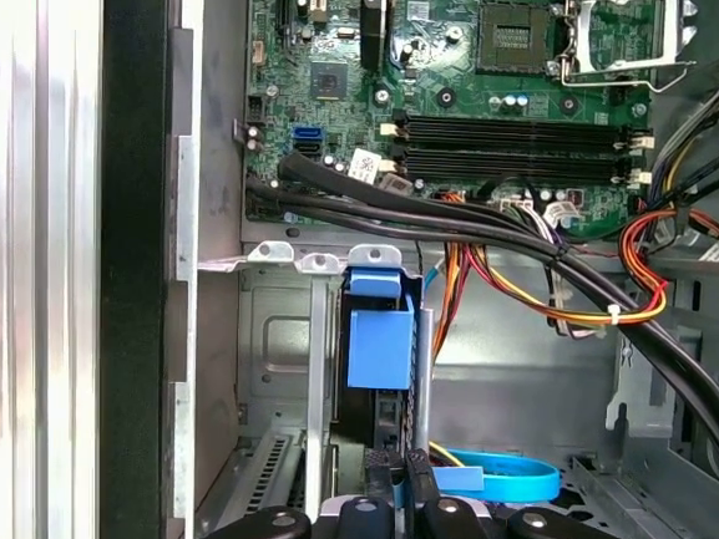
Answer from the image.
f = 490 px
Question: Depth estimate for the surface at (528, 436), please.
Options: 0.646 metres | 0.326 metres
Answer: 0.326 metres

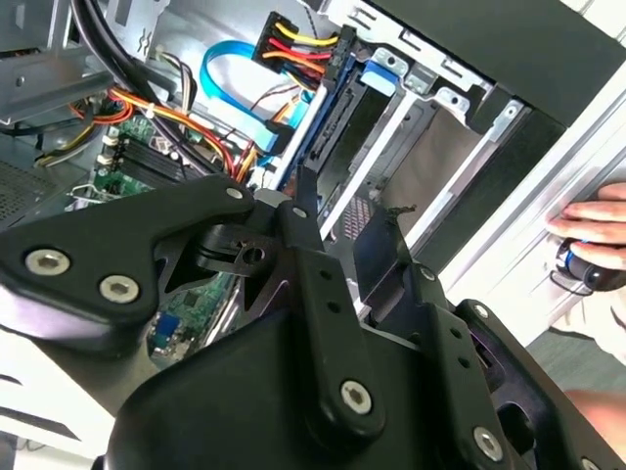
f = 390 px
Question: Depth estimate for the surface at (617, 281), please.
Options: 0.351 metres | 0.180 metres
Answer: 0.351 metres

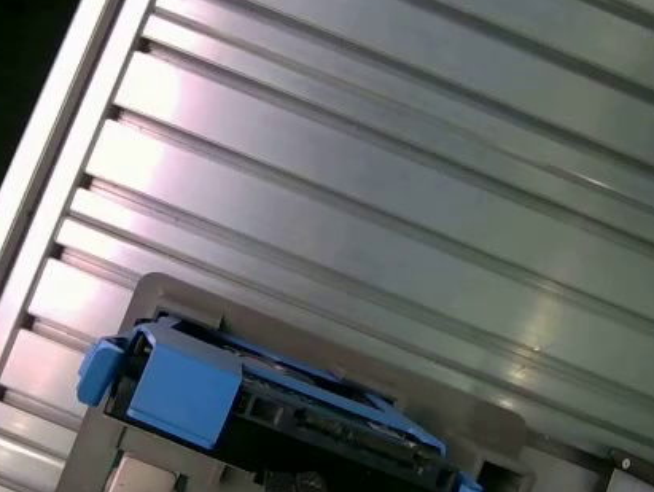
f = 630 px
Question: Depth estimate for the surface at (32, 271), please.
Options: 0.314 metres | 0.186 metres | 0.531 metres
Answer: 0.314 metres

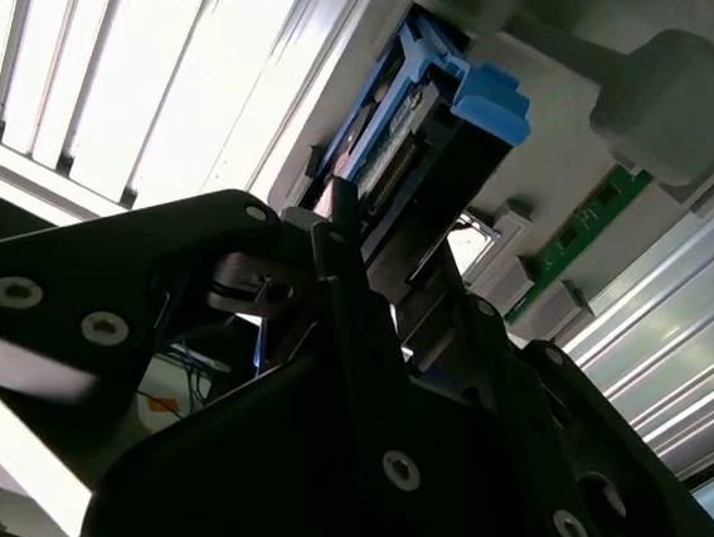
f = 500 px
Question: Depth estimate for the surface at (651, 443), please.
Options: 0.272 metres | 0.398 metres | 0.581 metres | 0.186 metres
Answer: 0.398 metres

